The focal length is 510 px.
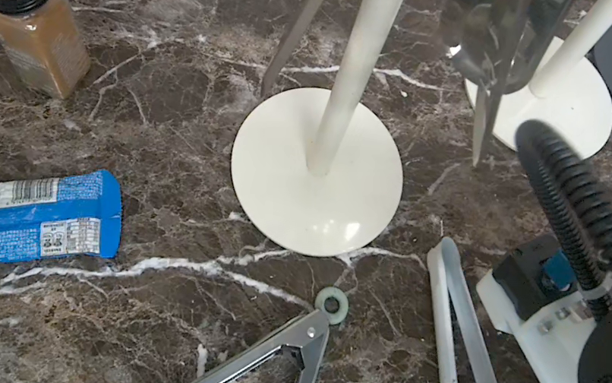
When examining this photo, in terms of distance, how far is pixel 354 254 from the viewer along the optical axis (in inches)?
15.47

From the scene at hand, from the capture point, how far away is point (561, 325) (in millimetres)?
248

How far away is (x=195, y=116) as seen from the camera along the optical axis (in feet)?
1.366

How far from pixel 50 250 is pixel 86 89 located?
0.434 ft

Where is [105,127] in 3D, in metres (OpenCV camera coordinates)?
(-0.163, -0.049, 0.401)

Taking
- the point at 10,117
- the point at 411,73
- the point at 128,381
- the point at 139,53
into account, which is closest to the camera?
the point at 128,381

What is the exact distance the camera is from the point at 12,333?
337mm

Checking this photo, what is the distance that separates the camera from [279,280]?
378 millimetres

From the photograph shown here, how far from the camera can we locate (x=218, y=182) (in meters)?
0.398

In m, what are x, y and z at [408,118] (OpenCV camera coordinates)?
(0.088, -0.062, 0.447)

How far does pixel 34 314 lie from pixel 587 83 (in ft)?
1.640

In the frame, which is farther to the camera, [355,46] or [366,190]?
[366,190]

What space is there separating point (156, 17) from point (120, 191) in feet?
0.539

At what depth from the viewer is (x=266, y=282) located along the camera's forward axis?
1.232 ft

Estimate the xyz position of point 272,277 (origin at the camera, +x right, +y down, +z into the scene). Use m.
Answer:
(-0.025, 0.057, 0.377)

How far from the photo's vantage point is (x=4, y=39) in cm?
34.4

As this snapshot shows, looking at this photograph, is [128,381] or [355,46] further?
[128,381]

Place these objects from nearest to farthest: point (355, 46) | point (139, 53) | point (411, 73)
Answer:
point (355, 46)
point (139, 53)
point (411, 73)

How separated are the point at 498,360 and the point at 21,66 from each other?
40.4 cm

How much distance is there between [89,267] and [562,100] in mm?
424

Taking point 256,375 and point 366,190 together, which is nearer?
point 256,375

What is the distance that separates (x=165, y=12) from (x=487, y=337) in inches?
14.45

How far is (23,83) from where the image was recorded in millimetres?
396
